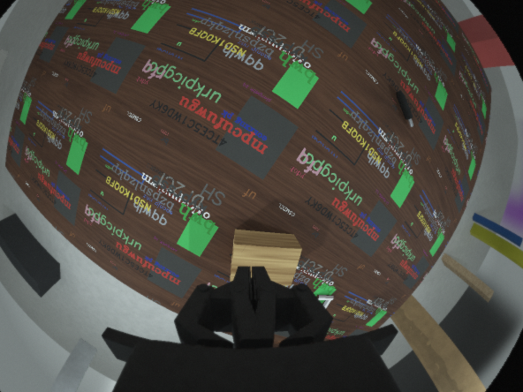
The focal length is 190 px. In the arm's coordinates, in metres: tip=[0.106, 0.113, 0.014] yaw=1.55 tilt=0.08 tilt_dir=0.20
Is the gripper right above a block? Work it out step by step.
Block: pixel (267, 253)
Spot straight below the gripper: (245, 223)
Error right in the picture ≈ 0.018 m
Error up in the picture ≈ -0.016 m
Picture right, in the arm's axes = (cos(yaw), sin(yaw)) = (cos(1.55), sin(1.55)) = (0.021, 1.000)
Picture up, in the arm's axes = (-sin(yaw), cos(yaw)) = (-1.000, 0.021)
Move = error right * picture right + error up * picture up = 0.018 * (0.021, 1.000) + (-0.016) * (-1.000, 0.021) = (0.016, 0.018) m
Goal = tip + move = (0.106, 0.113) + (0.016, 0.018) = (0.122, 0.131) m
Length of the move = sqrt(0.016^2 + 0.018^2) = 0.024 m
Lined up (within 0.02 m)? 0.024 >= 0.02, so no
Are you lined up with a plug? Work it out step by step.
Plug: pixel (405, 107)
Spot straight below the gripper: (245, 223)
Error right in the picture ≈ 0.180 m
Error up in the picture ≈ 0.140 m
Picture right, in the arm's axes = (cos(yaw), sin(yaw)) = (cos(1.55), sin(1.55)) = (0.021, 1.000)
Picture up, in the arm's axes = (-sin(yaw), cos(yaw)) = (-1.000, 0.021)
Move = error right * picture right + error up * picture up = 0.180 * (0.021, 1.000) + 0.140 * (-1.000, 0.021) = (-0.136, 0.183) m
Goal = tip + move = (0.106, 0.113) + (-0.136, 0.183) = (-0.030, 0.296) m
Length of the move = sqrt((-0.136)^2 + 0.183^2) = 0.228 m
Lined up (within 0.02 m)? 0.228 >= 0.02, so no
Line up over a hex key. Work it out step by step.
Hex key: pixel (326, 297)
Spot straight below the gripper: (245, 223)
Error right in the picture ≈ 0.108 m
Error up in the picture ≈ -0.107 m
Picture right, in the arm's axes = (cos(yaw), sin(yaw)) = (cos(1.55), sin(1.55)) = (0.021, 1.000)
Picture up, in the arm's axes = (-sin(yaw), cos(yaw)) = (-1.000, 0.021)
Move = error right * picture right + error up * picture up = 0.108 * (0.021, 1.000) + (-0.107) * (-1.000, 0.021) = (0.109, 0.106) m
Goal = tip + move = (0.106, 0.113) + (0.109, 0.106) = (0.215, 0.219) m
Length of the move = sqrt(0.109^2 + 0.106^2) = 0.152 m
Lined up to begin with (within 0.02 m)? 0.152 >= 0.02, so no
